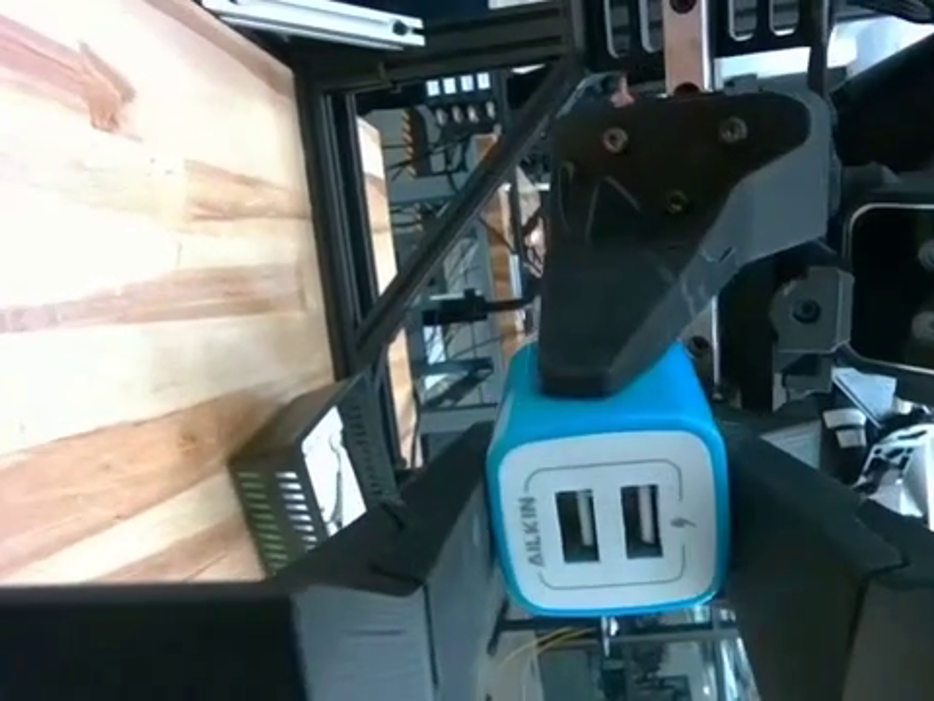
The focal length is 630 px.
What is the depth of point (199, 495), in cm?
33.1
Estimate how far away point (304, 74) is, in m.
0.476
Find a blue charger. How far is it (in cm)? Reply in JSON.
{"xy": [608, 516], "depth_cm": 8.5}
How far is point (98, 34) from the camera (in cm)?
29.3
